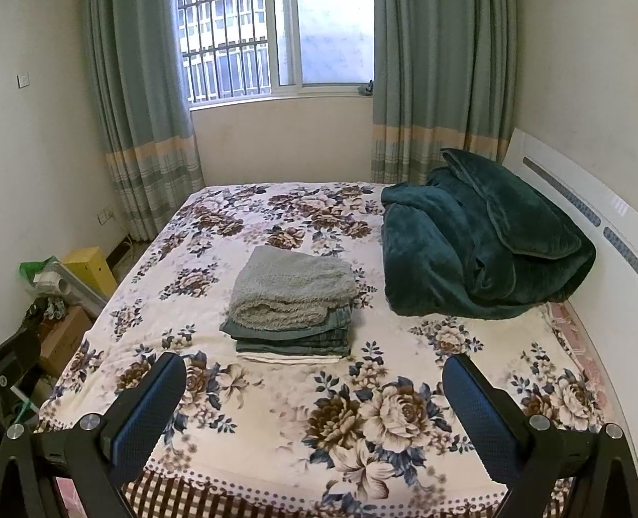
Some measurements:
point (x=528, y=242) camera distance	0.90 meters.
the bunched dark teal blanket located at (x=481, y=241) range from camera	0.97 meters.
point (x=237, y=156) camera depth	2.10 meters.
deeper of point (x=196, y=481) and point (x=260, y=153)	Point (x=260, y=153).
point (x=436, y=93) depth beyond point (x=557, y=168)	0.42 meters.
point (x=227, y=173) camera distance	2.18 meters.
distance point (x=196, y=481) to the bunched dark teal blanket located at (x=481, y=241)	1.15 meters.
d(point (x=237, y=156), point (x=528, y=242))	1.92 meters.
